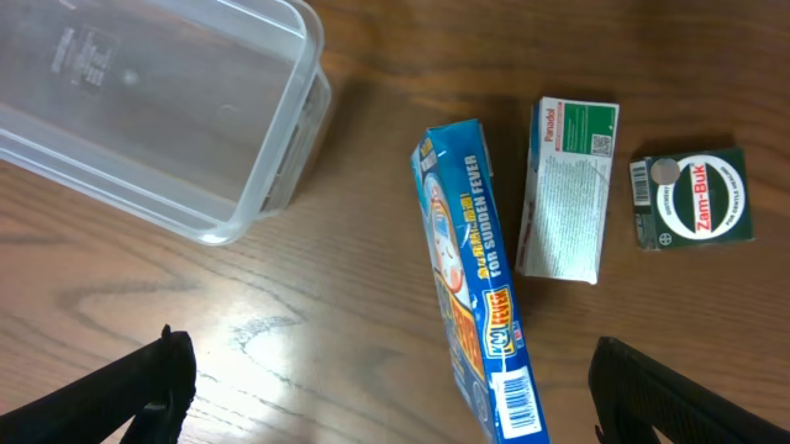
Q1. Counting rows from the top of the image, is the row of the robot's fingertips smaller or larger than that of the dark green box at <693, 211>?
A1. Larger.

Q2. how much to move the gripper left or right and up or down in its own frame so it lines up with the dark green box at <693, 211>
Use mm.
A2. Right: 197 mm, then down: 32 mm.

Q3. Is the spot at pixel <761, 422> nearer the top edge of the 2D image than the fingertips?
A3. No.

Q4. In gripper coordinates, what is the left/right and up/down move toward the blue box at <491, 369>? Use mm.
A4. Right: 48 mm, then down: 74 mm.

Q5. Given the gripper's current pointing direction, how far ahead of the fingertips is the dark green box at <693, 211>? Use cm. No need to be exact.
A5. 17 cm.

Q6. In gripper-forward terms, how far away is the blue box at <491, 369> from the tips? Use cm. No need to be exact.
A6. 7 cm.

